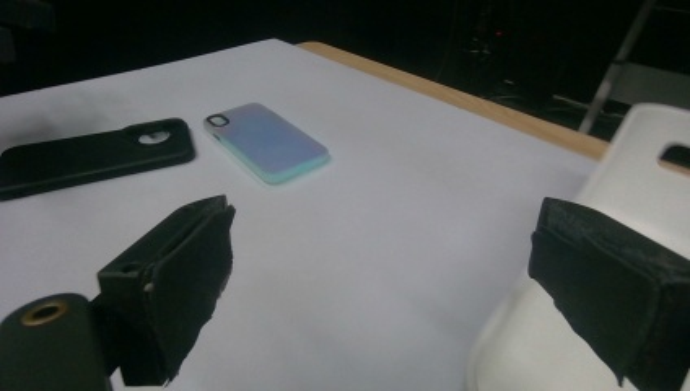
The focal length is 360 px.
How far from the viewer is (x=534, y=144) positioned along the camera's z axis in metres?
0.388

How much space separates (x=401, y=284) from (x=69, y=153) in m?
0.324

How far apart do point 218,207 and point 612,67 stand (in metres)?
1.712

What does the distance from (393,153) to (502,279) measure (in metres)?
0.168

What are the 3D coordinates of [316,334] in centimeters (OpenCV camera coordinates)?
(-1.6, 8.3, 20.9)

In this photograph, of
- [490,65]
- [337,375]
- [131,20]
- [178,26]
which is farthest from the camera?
[490,65]

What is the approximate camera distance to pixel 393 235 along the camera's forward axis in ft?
0.900

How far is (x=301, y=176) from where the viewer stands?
33.0cm

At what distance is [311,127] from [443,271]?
228 millimetres

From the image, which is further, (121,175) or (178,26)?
(178,26)

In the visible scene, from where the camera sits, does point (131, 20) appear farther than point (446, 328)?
Yes

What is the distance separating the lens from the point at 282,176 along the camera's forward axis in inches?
12.83

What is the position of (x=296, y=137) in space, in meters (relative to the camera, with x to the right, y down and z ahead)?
(-0.049, -0.059, 0.368)

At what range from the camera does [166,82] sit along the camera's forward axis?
49.3 cm

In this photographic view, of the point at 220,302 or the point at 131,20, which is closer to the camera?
the point at 220,302

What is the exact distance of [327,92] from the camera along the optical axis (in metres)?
0.481

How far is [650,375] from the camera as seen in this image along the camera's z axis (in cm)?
6.0

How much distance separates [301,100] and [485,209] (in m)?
0.273

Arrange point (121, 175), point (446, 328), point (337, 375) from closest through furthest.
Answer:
point (337, 375) → point (446, 328) → point (121, 175)

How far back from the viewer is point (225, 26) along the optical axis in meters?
1.209

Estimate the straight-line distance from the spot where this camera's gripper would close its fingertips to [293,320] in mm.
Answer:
131

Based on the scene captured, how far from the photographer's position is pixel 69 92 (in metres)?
0.459

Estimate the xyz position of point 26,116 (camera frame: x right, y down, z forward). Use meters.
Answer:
(-0.366, -0.090, 0.405)

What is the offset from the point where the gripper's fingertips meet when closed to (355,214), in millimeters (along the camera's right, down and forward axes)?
(0, 10, 180)

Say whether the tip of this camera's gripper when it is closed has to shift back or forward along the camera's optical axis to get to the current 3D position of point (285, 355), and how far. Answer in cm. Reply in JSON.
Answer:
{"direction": "forward", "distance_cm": 8.6}

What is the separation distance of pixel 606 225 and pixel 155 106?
0.475 metres

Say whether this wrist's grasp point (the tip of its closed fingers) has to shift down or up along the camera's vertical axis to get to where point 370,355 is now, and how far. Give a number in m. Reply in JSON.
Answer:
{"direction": "down", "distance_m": 0.085}
